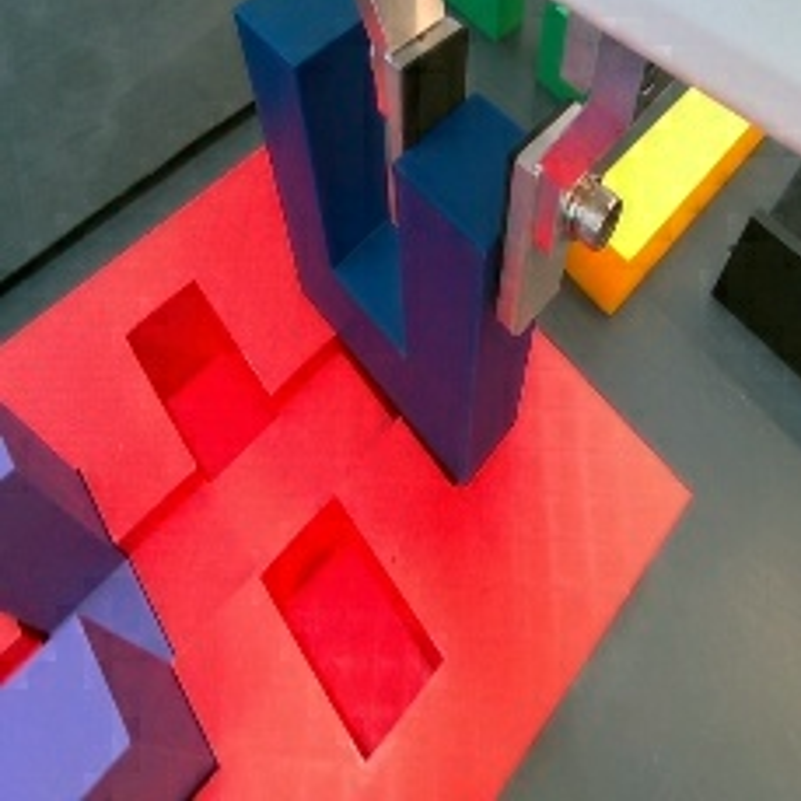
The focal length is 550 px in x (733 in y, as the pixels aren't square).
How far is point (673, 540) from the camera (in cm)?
25.3
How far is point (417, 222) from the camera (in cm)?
14.0
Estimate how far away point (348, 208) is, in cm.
19.7
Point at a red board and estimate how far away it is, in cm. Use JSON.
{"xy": [344, 620], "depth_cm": 22.9}
